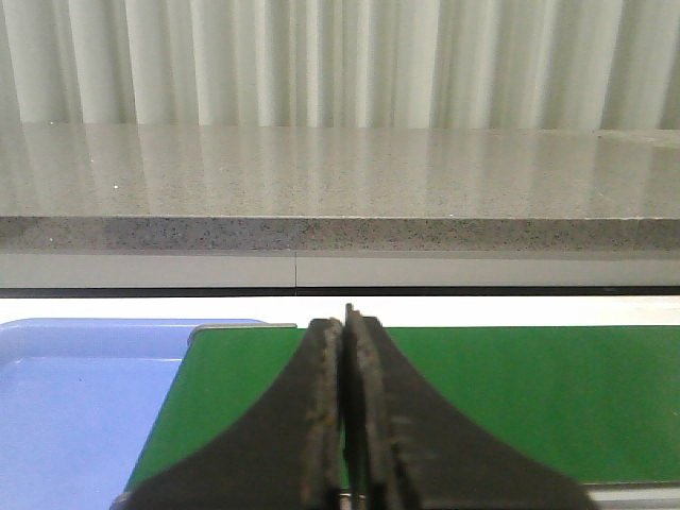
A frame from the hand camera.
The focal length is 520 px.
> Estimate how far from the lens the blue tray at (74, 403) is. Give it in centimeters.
41.1 cm
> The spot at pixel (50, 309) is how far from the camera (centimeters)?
55.3 cm
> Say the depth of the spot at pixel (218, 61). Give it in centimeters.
106.0 cm
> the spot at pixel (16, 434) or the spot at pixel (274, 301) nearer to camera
the spot at pixel (16, 434)
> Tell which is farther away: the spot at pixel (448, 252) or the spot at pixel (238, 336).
the spot at pixel (448, 252)
